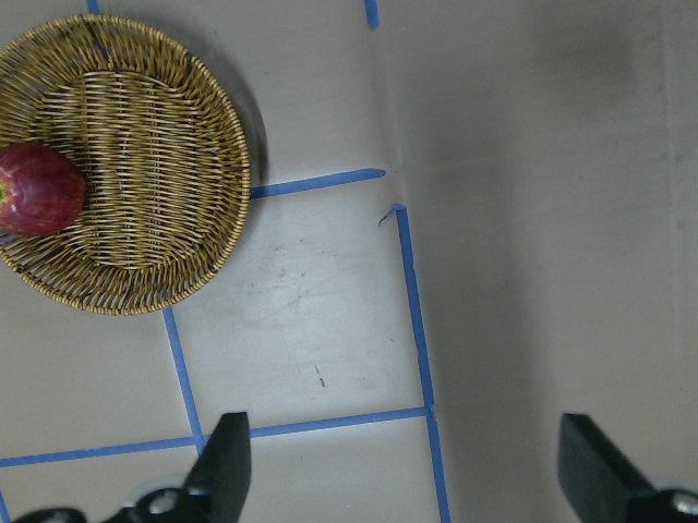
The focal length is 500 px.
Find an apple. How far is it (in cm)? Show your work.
Position in the image: (41, 185)
Endpoints: (43, 145), (43, 234)
Size in the image = 234 - 145 = 89 px
Physical size ~ 7.4 cm
Depth = focal length * physical size / size in the image = 500 * 7.4 / 89 = 41.6 cm
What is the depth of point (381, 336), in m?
0.481
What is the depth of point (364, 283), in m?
0.472
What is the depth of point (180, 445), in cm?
51.2
